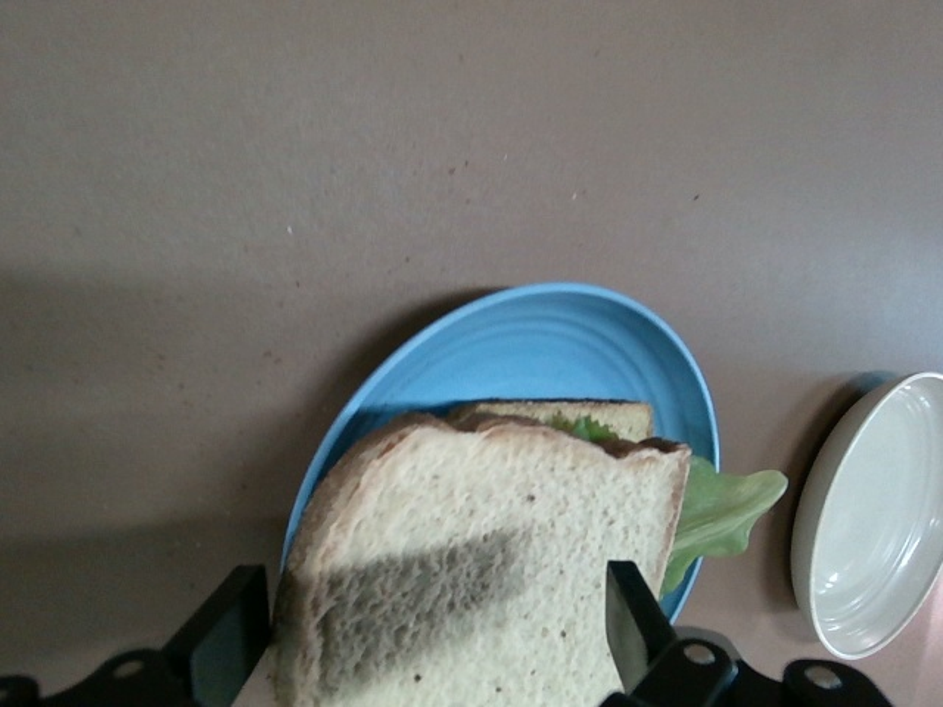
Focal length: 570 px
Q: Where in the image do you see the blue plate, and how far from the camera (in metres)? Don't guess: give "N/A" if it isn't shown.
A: (560, 345), 0.232 m
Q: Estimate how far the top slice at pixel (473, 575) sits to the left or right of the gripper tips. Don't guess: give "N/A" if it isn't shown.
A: right 0.010 m
